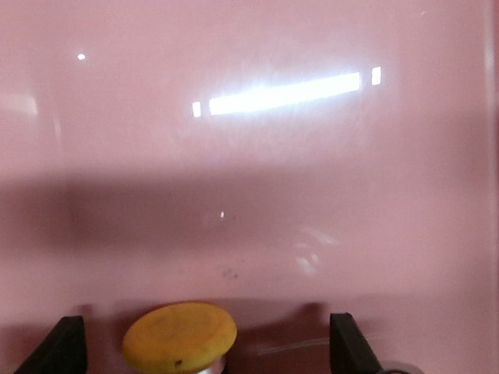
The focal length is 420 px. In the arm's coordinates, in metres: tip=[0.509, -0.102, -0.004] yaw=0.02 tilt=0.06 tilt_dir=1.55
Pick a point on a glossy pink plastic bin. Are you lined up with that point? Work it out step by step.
Glossy pink plastic bin: at (289, 120)
Where the gripper would land: (208, 325)
Gap right in the picture ≈ 0.032 m
Gap up in the picture ≈ 0.080 m
Picture right, in the arm's axes = (cos(yaw), sin(yaw)) = (cos(0.02), sin(0.02)) = (1.000, 0.020)
Picture up, in the arm's axes = (-sin(yaw), cos(yaw)) = (-0.020, 1.000)
Move = gap right × picture right + gap up × picture up = 0.032 × (1.000, 0.020) + 0.080 × (-0.020, 1.000) = (0.030, 0.081) m
Target = tip + move = (0.509, -0.102) + (0.030, 0.081) = (0.539, -0.021) m
Distance to move = √(0.030² + 0.081²) = 0.086 m
Lined up (within 0.02 m)? 0.086 ≥ 0.02, so no
